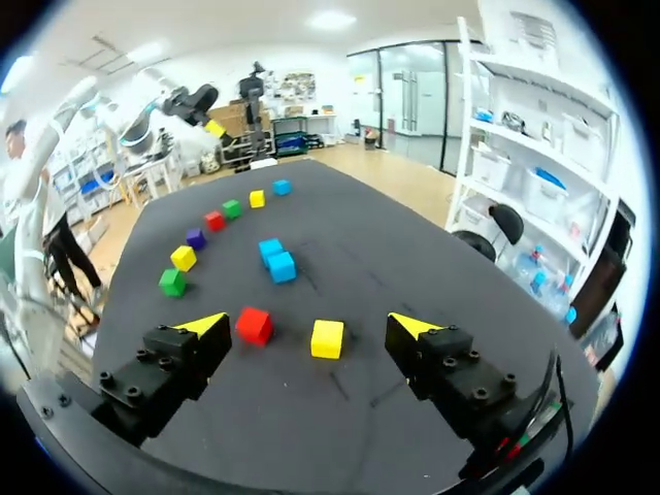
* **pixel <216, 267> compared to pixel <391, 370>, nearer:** Pixel <391, 370>.
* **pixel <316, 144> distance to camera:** 4.27 m.
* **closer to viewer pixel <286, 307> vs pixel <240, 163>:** Pixel <286, 307>.
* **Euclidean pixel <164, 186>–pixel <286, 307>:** 3.92 m.
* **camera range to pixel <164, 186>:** 3.03 m.
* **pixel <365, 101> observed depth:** 4.02 m.
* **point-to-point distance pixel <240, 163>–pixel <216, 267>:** 3.53 m.
